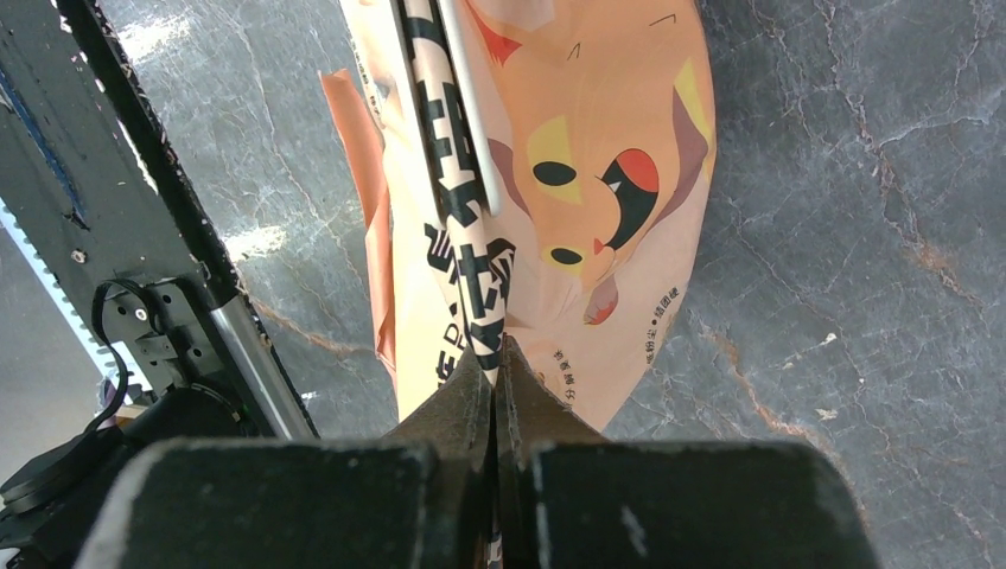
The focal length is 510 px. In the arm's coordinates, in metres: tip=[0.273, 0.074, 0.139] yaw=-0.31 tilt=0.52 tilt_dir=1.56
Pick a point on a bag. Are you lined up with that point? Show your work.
Bag: pixel (539, 141)
Where the gripper would land: (537, 224)
Error right in the picture: about 0.010 m
Error up in the picture: about 0.056 m
Picture right, in the arm's axes = (cos(yaw), sin(yaw)) = (cos(-0.31), sin(-0.31)) = (0.952, -0.305)
Picture up, in the arm's axes = (-sin(yaw), cos(yaw)) = (0.305, 0.952)
Move = error right * picture right + error up * picture up = 0.010 * (0.952, -0.305) + 0.056 * (0.305, 0.952) = (0.027, 0.050) m
Goal = tip + move = (0.273, 0.074) + (0.027, 0.050) = (0.300, 0.124) m
Distance to move = sqrt(0.027^2 + 0.050^2) = 0.057 m
Lined up (within 0.02 m)? 0.057 >= 0.02, so no
